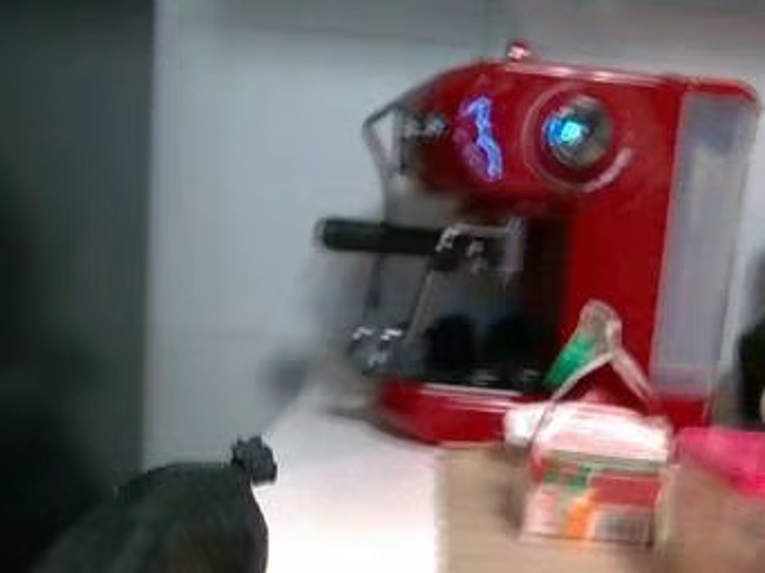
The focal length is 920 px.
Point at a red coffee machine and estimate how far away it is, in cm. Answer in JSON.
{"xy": [587, 184], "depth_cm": 64.0}
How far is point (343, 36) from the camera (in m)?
0.85
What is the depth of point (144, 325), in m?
0.84
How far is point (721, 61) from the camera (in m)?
0.87
